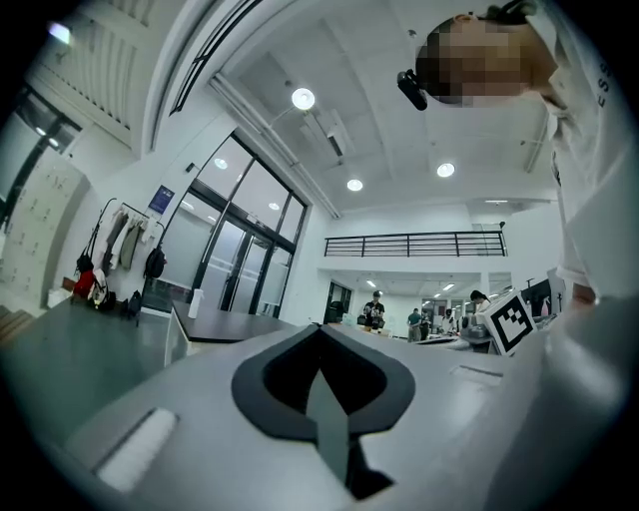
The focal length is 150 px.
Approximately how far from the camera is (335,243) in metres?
5.882

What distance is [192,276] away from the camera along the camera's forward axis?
2.480 metres

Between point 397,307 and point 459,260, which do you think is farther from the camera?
point 397,307

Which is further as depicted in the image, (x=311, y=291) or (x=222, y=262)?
(x=311, y=291)

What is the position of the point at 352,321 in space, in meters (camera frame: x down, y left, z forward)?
(1.315, -0.640, 2.659)

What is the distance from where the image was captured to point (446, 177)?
12.711ft

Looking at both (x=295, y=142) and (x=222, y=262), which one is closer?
(x=222, y=262)

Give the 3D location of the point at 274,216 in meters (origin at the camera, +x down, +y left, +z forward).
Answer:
(-1.088, 1.343, 4.344)

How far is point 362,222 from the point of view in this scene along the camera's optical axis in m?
5.679

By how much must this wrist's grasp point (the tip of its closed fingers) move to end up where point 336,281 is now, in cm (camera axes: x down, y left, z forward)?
(132.2, -82.4, 676.1)

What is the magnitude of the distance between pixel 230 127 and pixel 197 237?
8.704 feet

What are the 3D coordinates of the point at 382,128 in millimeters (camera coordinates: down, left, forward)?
(-3479, -1786, 3325)

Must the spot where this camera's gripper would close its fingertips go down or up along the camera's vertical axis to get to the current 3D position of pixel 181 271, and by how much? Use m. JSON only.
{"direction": "down", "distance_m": 0.326}

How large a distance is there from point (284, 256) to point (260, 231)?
1183 mm

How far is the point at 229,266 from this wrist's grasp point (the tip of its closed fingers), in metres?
3.722

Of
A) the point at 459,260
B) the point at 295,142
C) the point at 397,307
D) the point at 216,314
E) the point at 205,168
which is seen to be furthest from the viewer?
the point at 397,307

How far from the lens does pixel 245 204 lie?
137.74 inches

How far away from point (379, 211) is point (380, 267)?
237.6 centimetres

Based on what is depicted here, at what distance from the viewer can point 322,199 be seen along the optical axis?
18.025 feet

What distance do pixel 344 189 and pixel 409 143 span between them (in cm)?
299.3

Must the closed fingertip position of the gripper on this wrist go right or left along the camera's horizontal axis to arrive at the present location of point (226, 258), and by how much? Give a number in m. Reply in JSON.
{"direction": "left", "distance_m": 2.119}

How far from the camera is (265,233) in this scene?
12.969 ft

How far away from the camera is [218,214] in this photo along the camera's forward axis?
2.945 metres

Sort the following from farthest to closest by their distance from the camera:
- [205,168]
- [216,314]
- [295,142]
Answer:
1. [295,142]
2. [205,168]
3. [216,314]

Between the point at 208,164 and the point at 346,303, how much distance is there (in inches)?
294.35

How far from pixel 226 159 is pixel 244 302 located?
357.6 cm

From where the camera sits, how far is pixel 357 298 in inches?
281.47
